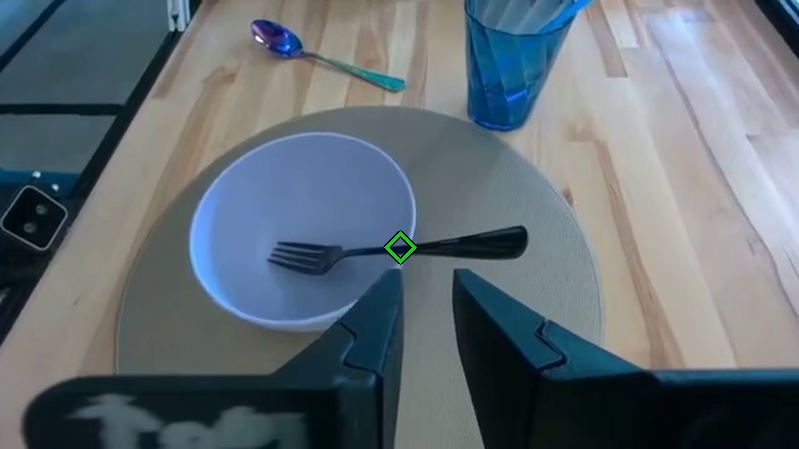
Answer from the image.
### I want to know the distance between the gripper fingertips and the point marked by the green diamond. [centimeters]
14.7

